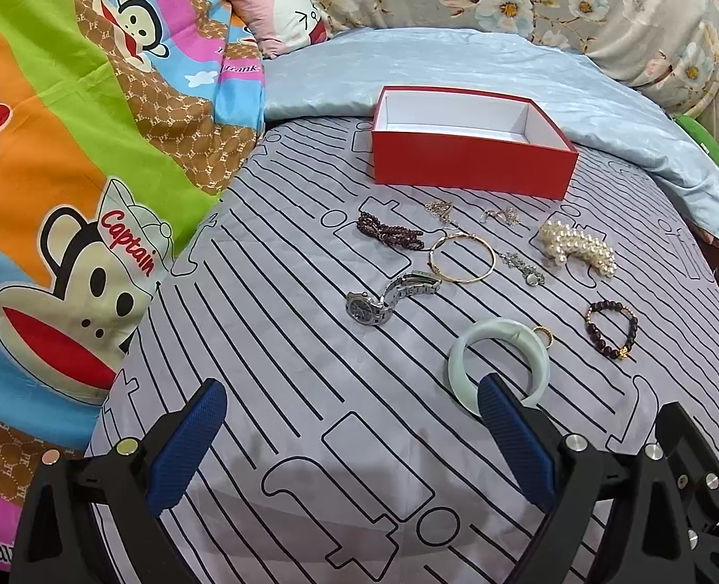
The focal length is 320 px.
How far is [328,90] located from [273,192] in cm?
27.2

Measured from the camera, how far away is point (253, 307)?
0.820 ft

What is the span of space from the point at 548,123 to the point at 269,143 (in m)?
0.398

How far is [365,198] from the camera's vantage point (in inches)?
12.81

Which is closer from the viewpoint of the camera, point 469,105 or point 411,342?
point 411,342

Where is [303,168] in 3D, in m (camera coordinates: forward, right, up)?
(0.373, -0.069, 0.154)

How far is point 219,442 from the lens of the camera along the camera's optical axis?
0.184 meters

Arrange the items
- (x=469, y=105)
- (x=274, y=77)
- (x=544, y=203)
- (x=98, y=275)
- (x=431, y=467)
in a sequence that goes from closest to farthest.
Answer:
(x=431, y=467), (x=98, y=275), (x=544, y=203), (x=469, y=105), (x=274, y=77)

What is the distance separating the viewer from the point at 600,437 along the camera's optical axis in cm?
15.9

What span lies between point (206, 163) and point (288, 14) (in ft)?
2.242

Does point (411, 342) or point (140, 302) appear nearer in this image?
point (411, 342)

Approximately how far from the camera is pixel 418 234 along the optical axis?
0.276 metres

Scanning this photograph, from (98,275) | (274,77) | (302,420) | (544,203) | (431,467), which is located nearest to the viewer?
(431,467)

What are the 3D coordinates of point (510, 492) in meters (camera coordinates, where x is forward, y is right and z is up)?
(0.151, 0.094, -0.123)

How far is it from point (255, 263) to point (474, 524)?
268 mm

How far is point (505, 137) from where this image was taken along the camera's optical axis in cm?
40.5

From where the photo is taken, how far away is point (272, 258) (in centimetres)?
28.0

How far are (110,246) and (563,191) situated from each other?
19.18 inches

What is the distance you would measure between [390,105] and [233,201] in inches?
10.81

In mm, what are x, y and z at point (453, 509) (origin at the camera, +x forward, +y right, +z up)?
(150, 57, -128)

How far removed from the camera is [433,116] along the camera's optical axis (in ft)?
1.381

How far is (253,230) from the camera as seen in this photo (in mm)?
305

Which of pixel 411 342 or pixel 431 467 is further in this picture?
pixel 411 342
